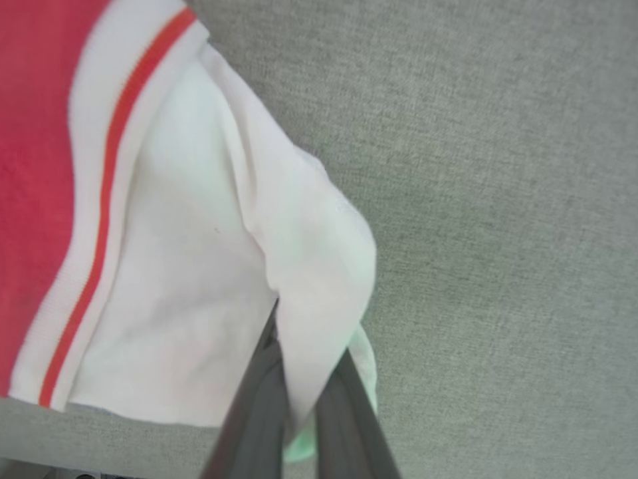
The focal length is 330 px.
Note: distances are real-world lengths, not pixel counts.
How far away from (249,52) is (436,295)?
11.2 centimetres

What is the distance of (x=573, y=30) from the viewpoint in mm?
124

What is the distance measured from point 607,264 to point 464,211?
2.86 inches

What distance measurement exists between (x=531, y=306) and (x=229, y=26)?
157 millimetres

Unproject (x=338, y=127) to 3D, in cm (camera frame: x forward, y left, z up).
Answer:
(11.5, -0.7, 3.9)

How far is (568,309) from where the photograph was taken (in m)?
0.147

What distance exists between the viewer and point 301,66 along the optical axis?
109 mm

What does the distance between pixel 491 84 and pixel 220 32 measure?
0.314ft

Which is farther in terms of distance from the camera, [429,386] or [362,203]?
[429,386]

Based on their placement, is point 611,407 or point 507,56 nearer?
point 507,56

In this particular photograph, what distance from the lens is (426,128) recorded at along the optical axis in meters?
0.121

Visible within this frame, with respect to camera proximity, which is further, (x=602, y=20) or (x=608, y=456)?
(x=608, y=456)

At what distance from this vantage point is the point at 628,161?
0.455 feet

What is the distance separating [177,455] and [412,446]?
0.107 meters

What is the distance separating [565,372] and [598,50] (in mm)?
135

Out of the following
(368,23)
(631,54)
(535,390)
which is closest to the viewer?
(368,23)

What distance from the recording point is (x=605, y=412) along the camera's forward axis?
0.163 metres

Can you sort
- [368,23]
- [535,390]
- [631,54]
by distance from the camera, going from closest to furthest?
[368,23] < [631,54] < [535,390]

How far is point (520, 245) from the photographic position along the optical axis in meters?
0.137

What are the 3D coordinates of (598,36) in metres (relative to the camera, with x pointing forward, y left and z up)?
(0.127, -0.106, 0.077)

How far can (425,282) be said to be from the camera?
0.439 ft

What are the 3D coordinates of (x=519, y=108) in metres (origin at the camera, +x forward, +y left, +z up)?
(0.126, -0.074, 0.048)

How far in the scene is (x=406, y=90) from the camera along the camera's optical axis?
0.117 meters
